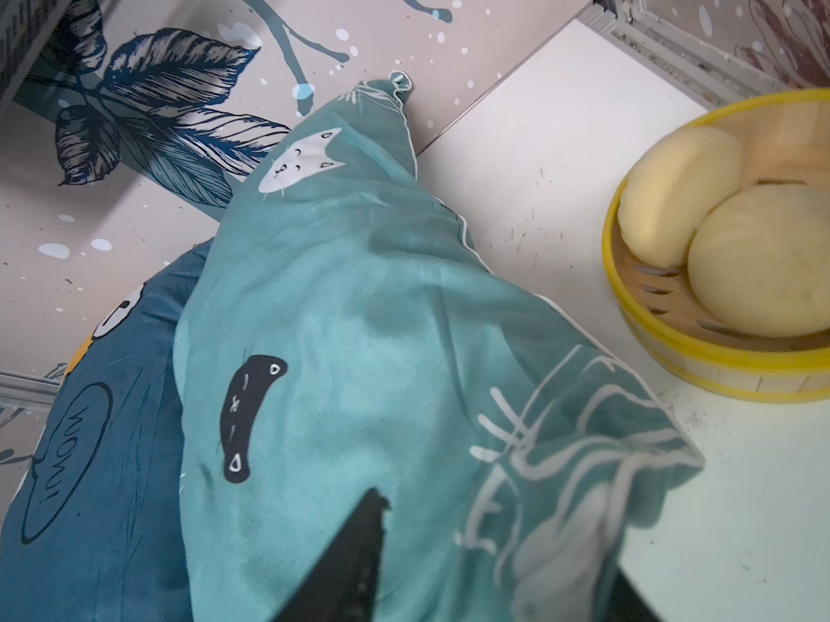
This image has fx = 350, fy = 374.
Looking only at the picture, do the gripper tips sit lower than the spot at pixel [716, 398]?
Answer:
yes
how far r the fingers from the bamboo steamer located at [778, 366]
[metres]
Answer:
0.164
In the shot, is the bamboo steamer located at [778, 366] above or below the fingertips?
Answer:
above
